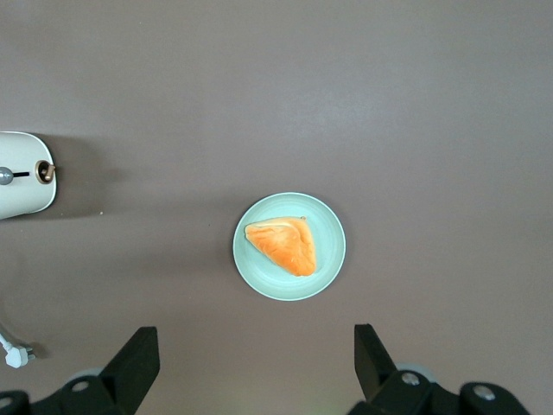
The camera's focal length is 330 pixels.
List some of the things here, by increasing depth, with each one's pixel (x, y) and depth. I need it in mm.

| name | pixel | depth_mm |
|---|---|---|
| white power plug | [17, 356] | 612 |
| light blue plate | [266, 278] | 614 |

